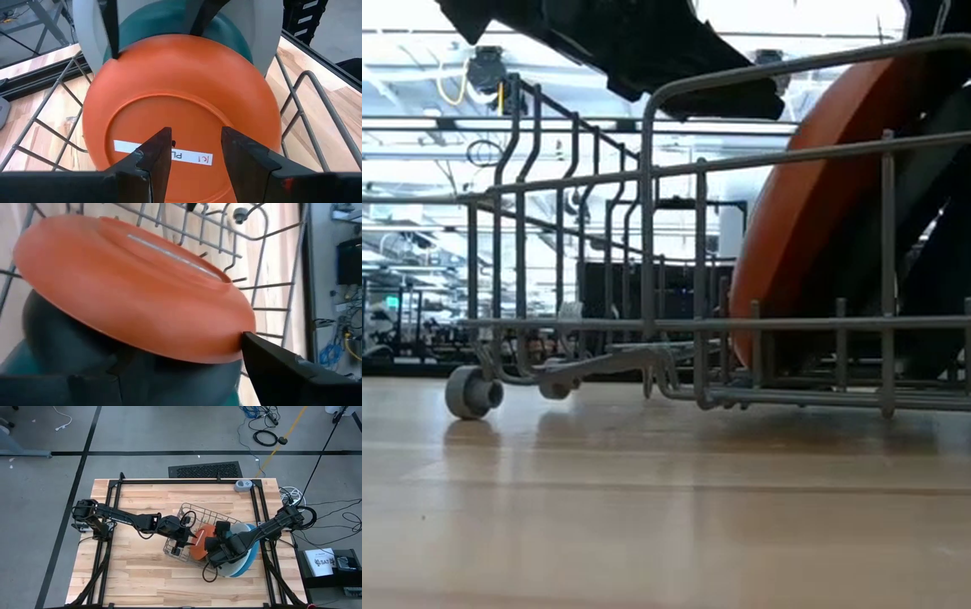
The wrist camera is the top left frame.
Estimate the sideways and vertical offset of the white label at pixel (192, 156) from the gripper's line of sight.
left: 0.2 centimeters and down: 4.0 centimeters
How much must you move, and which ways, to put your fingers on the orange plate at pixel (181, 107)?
left: 1.1 centimeters, up: 0.5 centimeters and forward: 3.3 centimeters
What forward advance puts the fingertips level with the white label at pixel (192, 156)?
roughly 3.4 centimeters
